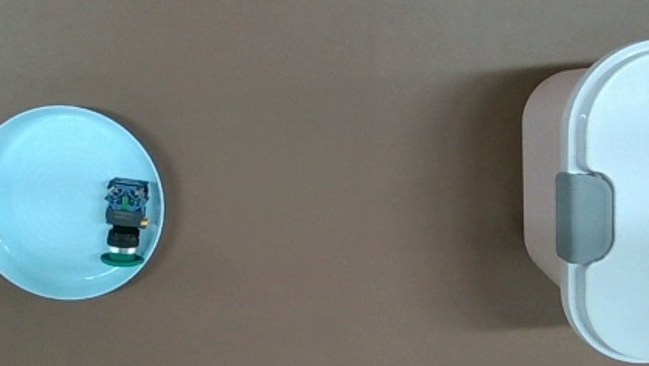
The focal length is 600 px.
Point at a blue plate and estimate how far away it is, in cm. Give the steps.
Position in the image: (42, 169)
Edge pixels: (65, 106), (65, 298)
Apparent size = 298 - 106 = 192 px
Physical size: about 18.3 cm
Distance from the camera = focal length * physical size / apparent size = 600 * 18.3 / 192 = 57.2 cm
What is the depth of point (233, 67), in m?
0.552
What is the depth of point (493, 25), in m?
0.546
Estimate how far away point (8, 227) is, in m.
0.574
